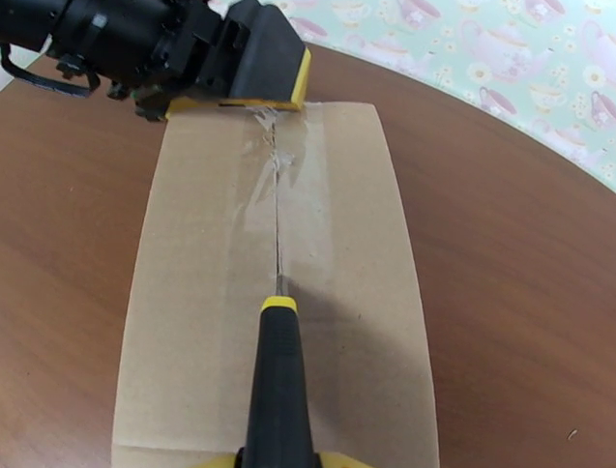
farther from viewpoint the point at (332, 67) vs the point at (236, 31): the point at (332, 67)
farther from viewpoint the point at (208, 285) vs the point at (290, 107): the point at (290, 107)
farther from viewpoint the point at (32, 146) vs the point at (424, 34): the point at (424, 34)
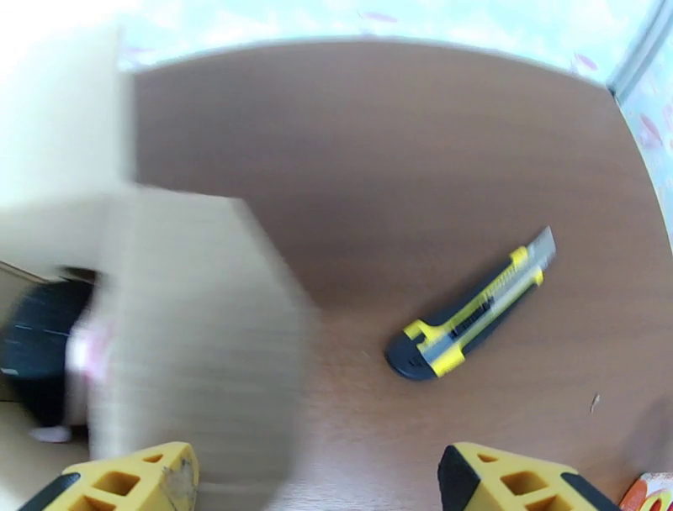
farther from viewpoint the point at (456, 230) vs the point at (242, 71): the point at (242, 71)
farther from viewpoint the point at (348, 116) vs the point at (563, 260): the point at (348, 116)
